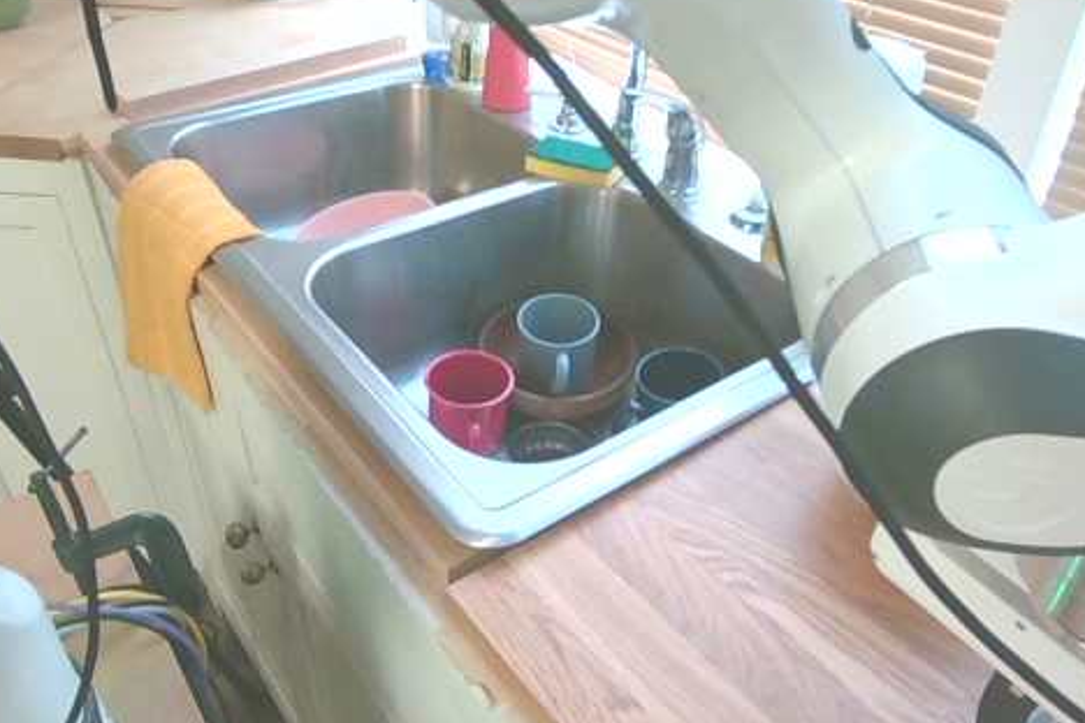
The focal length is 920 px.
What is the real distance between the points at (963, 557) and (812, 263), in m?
0.169
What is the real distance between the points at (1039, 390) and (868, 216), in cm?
9.3
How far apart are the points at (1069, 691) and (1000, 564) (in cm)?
5.5
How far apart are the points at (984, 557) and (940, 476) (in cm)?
16.2
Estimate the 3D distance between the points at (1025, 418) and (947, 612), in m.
0.213
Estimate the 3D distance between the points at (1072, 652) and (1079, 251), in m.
0.197
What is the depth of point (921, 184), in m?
0.318
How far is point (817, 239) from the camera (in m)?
0.340
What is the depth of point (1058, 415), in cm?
24.5
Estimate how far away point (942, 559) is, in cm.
41.4
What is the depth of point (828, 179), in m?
0.347
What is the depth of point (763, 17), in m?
0.308
